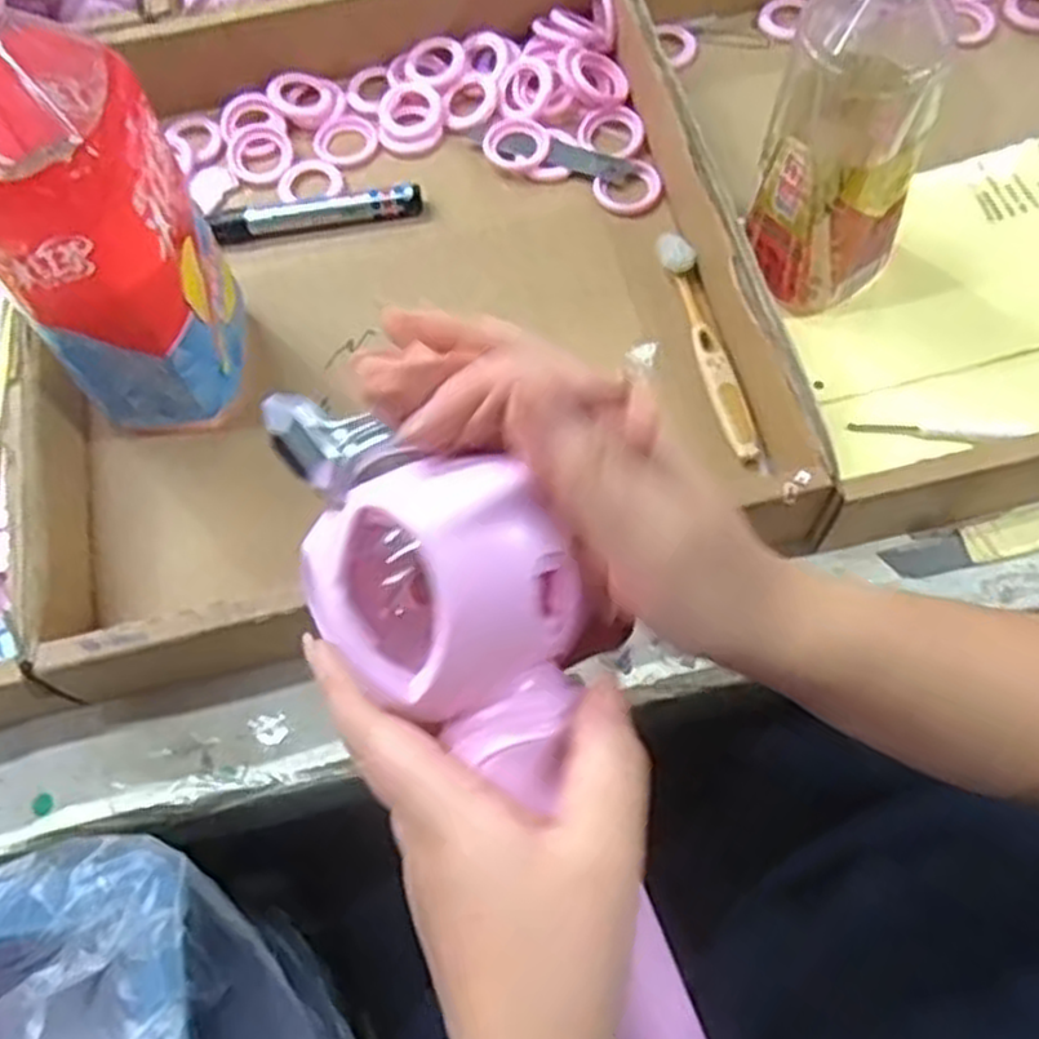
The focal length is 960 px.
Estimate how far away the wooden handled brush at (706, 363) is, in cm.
48.7
